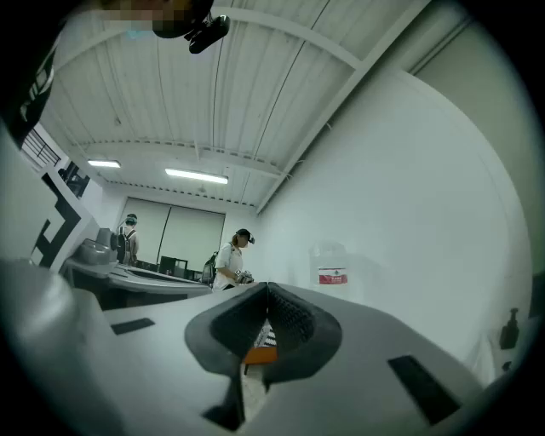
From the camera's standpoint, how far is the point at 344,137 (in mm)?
1096

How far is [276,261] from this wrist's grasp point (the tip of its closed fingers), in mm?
2260

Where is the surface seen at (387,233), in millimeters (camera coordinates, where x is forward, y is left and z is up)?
(632, -717, -88)

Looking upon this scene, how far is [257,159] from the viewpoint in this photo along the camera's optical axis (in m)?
2.132

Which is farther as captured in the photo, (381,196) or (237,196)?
(237,196)

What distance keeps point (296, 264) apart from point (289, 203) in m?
1.050

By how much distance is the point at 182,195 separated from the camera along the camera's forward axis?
11.136 ft

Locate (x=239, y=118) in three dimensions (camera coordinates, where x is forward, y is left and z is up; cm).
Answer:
(143.2, 41.7, 134.5)

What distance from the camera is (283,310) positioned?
8.3cm

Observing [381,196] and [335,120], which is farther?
[335,120]

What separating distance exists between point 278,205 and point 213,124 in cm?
191.3

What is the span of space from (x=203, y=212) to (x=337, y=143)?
12.180ft

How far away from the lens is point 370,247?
731mm

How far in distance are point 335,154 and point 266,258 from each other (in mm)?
2338

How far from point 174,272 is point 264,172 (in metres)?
3.134

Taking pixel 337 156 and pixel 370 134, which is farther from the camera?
pixel 337 156

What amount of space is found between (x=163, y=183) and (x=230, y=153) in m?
2.401

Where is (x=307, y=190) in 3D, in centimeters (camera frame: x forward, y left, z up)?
(169.0, -50.2, 39.7)

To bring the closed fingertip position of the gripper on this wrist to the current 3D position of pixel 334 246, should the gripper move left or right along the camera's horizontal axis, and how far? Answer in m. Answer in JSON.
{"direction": "right", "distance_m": 0.421}

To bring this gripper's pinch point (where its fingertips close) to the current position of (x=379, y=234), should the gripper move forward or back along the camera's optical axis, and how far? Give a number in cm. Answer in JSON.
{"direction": "forward", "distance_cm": 57.7}

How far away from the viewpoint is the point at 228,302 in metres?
0.070

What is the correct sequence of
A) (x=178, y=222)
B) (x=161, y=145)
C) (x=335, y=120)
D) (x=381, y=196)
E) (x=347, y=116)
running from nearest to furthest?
1. (x=381, y=196)
2. (x=347, y=116)
3. (x=335, y=120)
4. (x=161, y=145)
5. (x=178, y=222)

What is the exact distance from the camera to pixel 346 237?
956mm

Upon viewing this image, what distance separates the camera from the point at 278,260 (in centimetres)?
220.0

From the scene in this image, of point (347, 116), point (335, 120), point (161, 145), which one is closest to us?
point (347, 116)

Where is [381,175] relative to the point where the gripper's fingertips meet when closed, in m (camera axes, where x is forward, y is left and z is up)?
(0.602, -0.783, 0.358)

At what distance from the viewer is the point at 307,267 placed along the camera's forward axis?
1365mm
